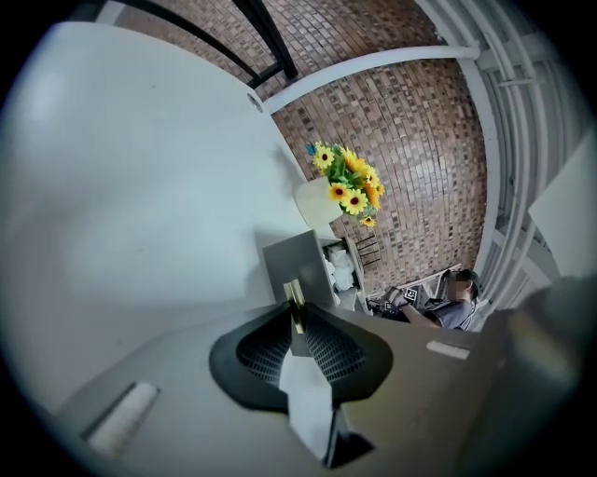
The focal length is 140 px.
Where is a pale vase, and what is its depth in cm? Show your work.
Pixel: (318, 209)
Edges: (307, 182), (326, 224)
Apparent span = √((326 − 307)² + (224 − 182)²) = 46 px
Actual span ≈ 9.2 cm
Distance = focal length × actual span / apparent span = 140 × 9.2 / 46 = 28.0 cm
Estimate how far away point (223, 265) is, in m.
0.104
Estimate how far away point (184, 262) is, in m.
0.078
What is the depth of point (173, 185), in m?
0.082
